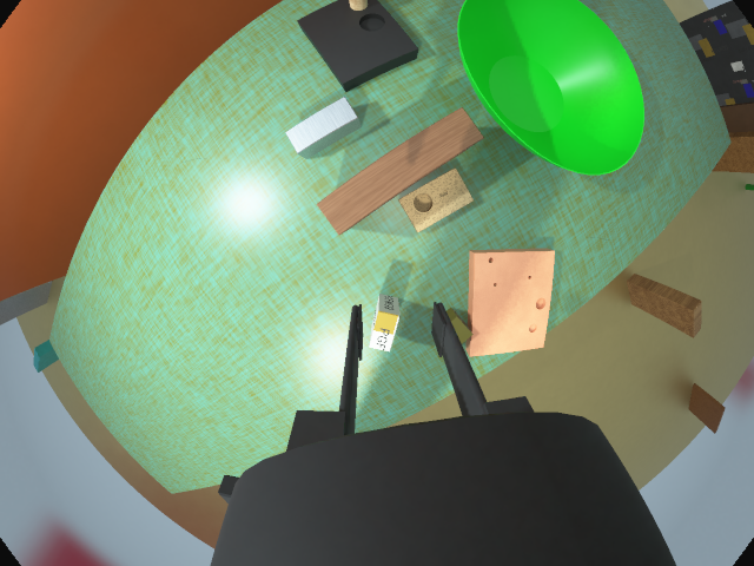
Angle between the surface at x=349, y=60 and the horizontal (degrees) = 0 degrees
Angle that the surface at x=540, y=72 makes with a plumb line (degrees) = 88 degrees
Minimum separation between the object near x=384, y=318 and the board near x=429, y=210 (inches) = 3 inches
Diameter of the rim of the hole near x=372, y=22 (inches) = 1 inch
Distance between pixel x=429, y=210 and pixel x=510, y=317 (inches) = 6 inches
